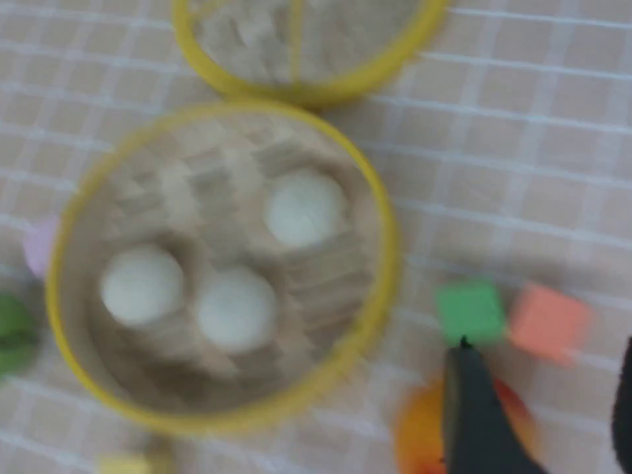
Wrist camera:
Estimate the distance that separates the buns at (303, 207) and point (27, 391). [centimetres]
Straight line: 25.9 cm.
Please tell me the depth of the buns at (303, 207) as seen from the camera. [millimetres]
Roughly 366 mm from the viewpoint.
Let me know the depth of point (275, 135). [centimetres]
That's 40.5 cm.
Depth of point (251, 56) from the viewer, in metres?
Roughly 0.459 m from the viewpoint.
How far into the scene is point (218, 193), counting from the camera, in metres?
I'd estimate 0.419 m.
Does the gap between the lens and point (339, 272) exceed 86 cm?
no
